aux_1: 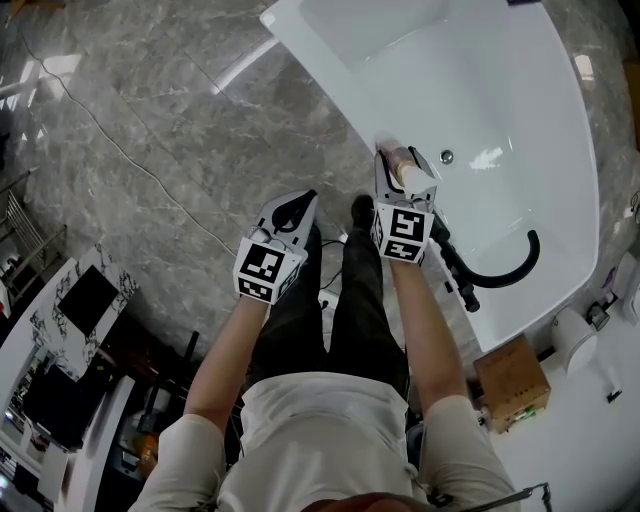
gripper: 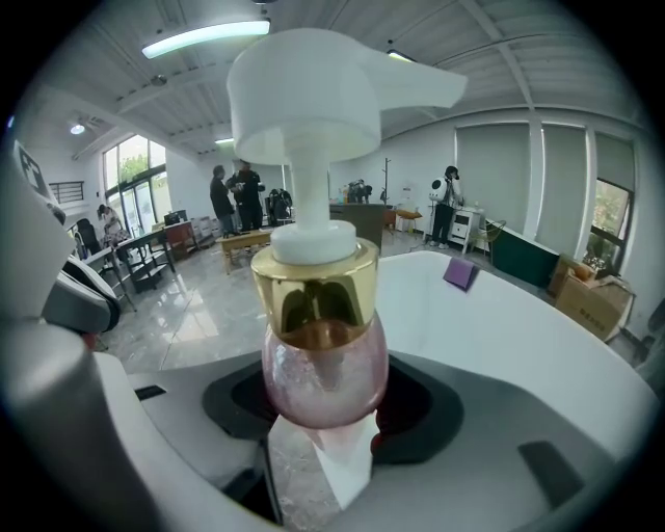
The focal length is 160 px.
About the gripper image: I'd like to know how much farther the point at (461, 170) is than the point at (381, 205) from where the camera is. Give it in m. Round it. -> About 1.0 m.
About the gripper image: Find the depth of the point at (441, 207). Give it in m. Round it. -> About 2.6 m.
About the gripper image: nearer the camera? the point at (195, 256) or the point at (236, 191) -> The point at (236, 191).
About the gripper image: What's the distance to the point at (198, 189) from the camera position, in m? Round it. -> About 3.8 m.
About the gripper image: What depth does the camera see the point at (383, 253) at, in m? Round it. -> About 2.5 m.
